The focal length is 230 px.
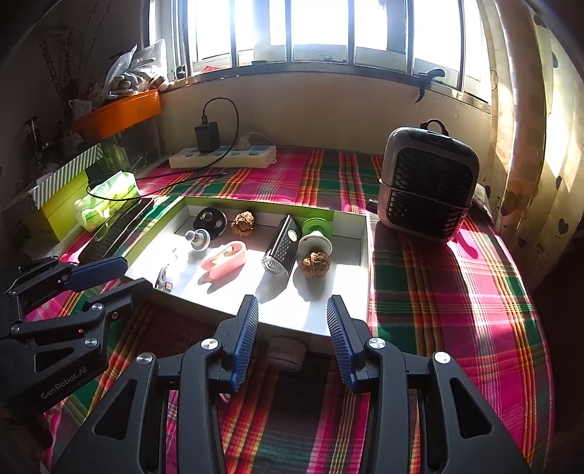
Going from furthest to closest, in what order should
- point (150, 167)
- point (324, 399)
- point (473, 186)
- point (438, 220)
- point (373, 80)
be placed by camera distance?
point (150, 167)
point (373, 80)
point (438, 220)
point (473, 186)
point (324, 399)

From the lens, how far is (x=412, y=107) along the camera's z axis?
38.8 cm

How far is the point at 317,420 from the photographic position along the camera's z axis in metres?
0.122

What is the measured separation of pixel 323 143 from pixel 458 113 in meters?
0.362

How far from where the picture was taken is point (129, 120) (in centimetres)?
37.1

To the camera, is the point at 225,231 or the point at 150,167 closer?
the point at 225,231

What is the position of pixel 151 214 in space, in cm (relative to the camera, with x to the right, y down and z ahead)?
(-23.0, -5.0, 31.8)

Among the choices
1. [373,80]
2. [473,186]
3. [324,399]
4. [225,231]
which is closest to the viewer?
[324,399]

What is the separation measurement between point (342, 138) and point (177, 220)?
0.414 m

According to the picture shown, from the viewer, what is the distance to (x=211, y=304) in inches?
7.74

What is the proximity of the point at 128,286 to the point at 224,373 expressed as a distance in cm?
9.5

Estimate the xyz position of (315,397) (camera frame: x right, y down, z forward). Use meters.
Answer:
(0.018, 0.112, 0.136)

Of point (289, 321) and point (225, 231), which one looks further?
point (225, 231)

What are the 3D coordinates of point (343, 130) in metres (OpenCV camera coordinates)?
(0.126, -0.270, 0.473)

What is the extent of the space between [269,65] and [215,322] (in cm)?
53.6

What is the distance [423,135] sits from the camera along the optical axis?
190 millimetres

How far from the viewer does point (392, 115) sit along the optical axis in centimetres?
41.6

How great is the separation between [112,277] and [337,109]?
519mm

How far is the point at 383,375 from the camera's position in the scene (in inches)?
2.37

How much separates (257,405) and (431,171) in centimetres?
27.3

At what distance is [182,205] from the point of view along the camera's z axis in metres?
0.281

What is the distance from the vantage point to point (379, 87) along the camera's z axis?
15.08 inches

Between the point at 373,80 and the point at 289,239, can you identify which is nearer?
the point at 289,239
